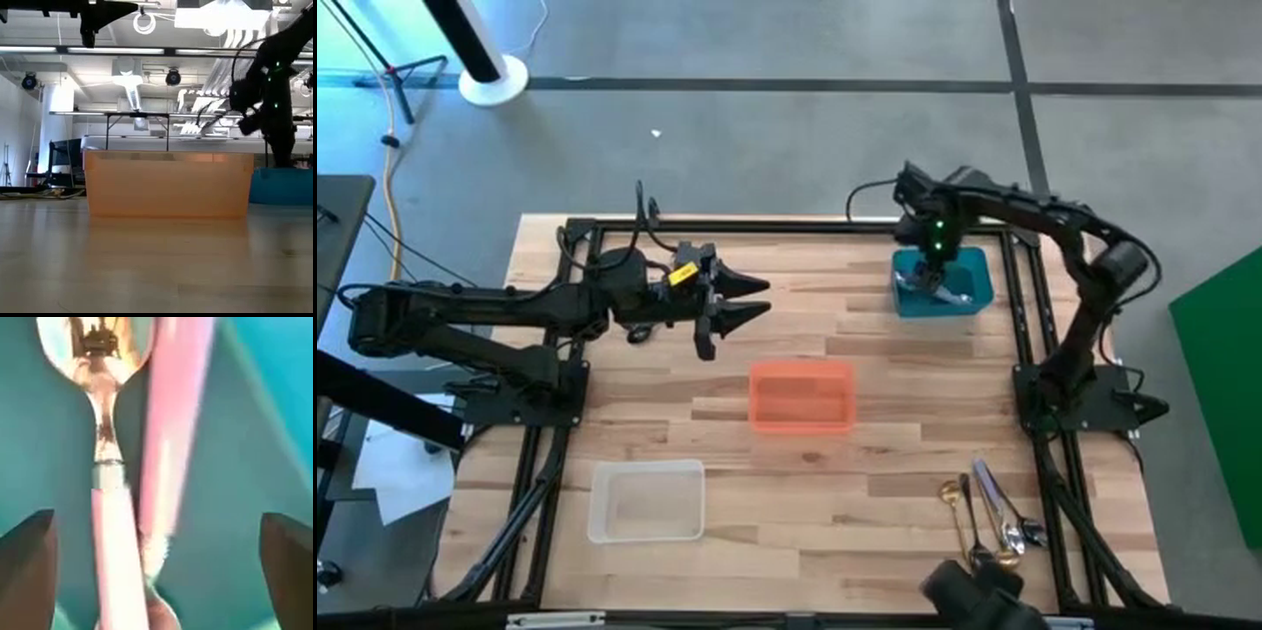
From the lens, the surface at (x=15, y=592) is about 71 millimeters away.
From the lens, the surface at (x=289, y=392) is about 172 millimeters away.
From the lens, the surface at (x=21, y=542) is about 84 millimeters away.
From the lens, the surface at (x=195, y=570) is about 201 millimeters away.
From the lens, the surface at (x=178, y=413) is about 161 millimeters away.
